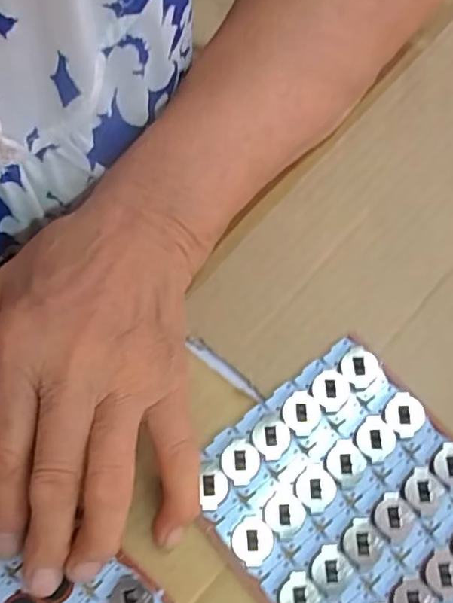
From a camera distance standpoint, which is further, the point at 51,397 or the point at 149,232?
the point at 149,232

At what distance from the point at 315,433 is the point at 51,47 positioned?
186 mm

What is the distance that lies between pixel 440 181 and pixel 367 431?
149 mm

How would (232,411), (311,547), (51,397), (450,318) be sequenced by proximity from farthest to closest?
(450,318) > (232,411) > (311,547) > (51,397)

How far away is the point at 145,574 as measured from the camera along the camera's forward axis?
0.209 metres

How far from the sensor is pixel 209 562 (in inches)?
8.40

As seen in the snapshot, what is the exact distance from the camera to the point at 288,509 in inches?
8.79

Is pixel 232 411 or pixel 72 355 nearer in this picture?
pixel 72 355

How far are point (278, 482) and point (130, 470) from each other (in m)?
0.072

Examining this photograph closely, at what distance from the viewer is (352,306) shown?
0.277 meters

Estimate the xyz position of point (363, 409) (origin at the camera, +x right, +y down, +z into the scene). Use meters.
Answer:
(0.063, 0.052, 0.249)

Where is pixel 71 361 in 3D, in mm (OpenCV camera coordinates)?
(-58, 23, 195)

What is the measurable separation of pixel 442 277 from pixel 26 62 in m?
0.211

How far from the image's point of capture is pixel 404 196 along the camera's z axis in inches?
12.11

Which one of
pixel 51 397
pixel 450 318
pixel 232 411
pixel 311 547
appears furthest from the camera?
pixel 450 318

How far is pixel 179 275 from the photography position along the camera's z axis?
246mm

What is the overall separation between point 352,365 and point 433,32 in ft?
0.723

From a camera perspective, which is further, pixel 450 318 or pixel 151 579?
pixel 450 318

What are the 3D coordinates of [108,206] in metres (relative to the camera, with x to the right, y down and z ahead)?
(-0.051, -0.039, 0.240)

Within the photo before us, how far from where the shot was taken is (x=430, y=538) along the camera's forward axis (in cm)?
22.2

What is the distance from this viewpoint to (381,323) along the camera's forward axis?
274 mm

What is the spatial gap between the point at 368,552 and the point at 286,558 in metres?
0.035

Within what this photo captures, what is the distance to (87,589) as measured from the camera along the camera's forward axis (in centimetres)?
20.4
